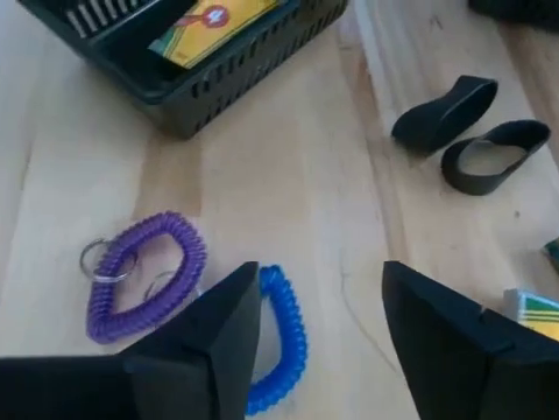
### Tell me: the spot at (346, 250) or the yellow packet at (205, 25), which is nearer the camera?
The spot at (346, 250) is closer.

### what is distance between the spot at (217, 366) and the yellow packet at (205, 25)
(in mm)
Around 187 mm.

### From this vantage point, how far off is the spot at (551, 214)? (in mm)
Close to 179 mm.

